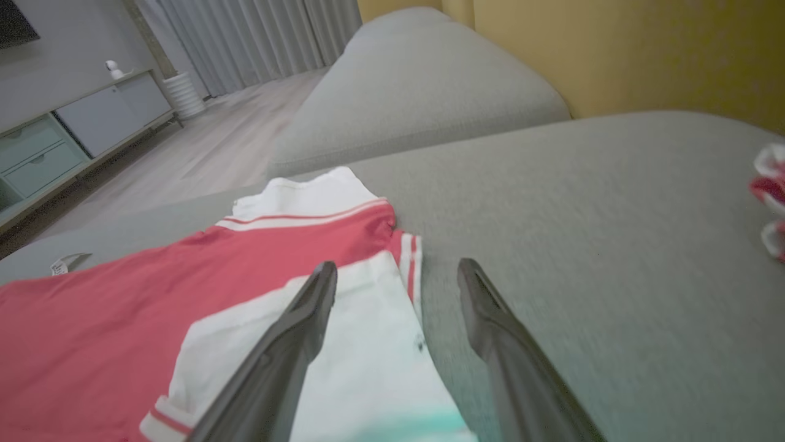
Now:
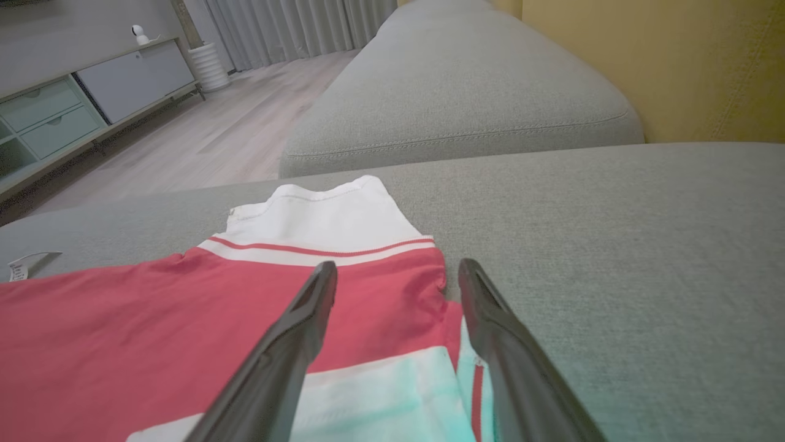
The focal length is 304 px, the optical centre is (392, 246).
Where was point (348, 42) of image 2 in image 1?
[318, 60]
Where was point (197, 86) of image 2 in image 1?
[174, 114]
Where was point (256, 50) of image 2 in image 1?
[229, 75]
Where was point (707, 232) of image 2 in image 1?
[576, 173]
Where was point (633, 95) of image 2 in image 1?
[560, 86]
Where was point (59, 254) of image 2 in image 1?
[89, 255]
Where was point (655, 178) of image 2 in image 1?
[551, 144]
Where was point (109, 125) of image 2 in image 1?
[91, 159]
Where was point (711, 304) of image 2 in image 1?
[566, 213]
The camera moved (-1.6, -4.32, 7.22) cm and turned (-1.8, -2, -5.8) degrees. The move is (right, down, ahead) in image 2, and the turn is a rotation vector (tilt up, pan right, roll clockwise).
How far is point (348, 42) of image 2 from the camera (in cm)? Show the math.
Same point in image 1: (318, 60)
Lens distortion: small
Corrected for the turn = (318, 60) rotated by (1.8, 2, 5.8) degrees = (348, 42)
Shift in x = 348 − 348 = 0 px, too small to triangulate
Depth ≈ 302.9 cm
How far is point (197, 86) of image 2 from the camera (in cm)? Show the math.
Same point in image 1: (174, 114)
Lens distortion: small
Corrected for the turn = (174, 114) rotated by (1.8, 2, 5.8) degrees = (201, 85)
Shift in x = 201 − 197 = 4 px, too small to triangulate
Depth ≈ 245.2 cm
